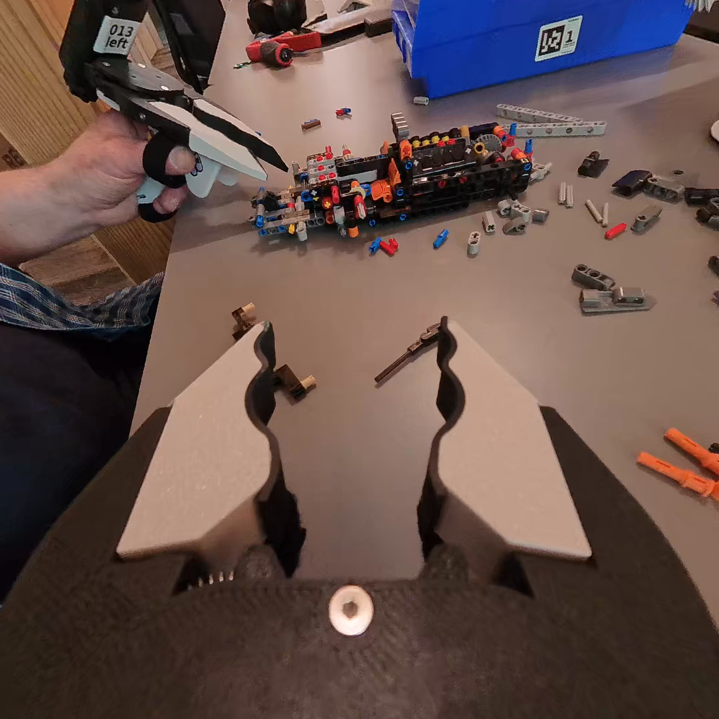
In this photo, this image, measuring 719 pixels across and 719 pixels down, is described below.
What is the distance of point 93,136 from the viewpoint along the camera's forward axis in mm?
318

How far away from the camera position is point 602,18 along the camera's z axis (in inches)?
14.51

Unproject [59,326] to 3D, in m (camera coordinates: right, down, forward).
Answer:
(-0.249, -0.027, 0.301)

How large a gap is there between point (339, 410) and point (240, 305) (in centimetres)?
12.2

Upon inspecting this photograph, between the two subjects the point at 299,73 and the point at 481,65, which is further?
the point at 299,73

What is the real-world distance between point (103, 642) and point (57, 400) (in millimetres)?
249

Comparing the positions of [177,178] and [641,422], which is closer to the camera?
[641,422]

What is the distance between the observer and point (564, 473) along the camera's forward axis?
0.074m

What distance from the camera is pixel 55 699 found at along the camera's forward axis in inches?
1.72

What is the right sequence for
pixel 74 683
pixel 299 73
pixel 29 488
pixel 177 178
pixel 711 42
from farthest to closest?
pixel 299 73 > pixel 711 42 > pixel 177 178 > pixel 29 488 > pixel 74 683

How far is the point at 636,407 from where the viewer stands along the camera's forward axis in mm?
176

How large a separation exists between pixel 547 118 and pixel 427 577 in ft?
1.357

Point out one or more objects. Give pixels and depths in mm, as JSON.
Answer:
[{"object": "blue bin", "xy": [533, 15], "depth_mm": 361}, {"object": "chassis", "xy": [391, 185], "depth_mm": 283}]

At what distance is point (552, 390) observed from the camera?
7.41 inches

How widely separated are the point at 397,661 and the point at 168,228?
81.5cm

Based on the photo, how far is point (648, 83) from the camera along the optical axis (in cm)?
35.6

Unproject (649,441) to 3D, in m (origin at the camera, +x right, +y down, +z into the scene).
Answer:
(0.130, 0.037, 0.166)

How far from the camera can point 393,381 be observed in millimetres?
208
